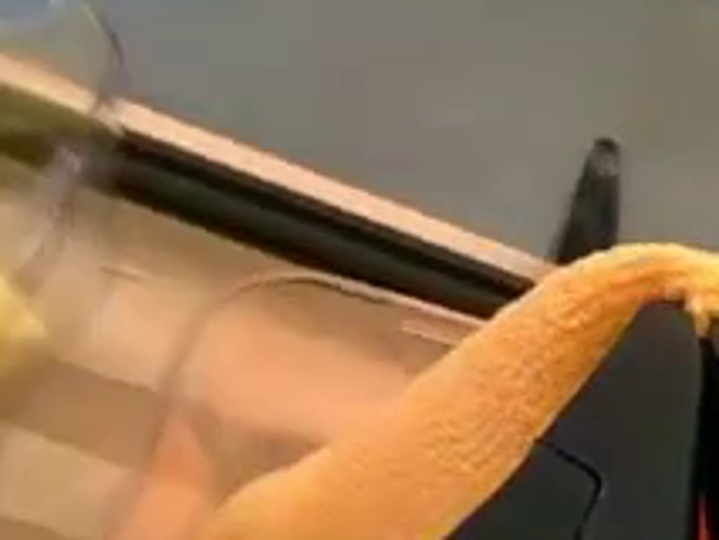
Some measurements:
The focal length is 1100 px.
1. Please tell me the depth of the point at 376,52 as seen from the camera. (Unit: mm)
Its depth is about 1669mm.
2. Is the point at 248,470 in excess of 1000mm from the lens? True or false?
false
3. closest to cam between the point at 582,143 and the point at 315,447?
Should be the point at 315,447.
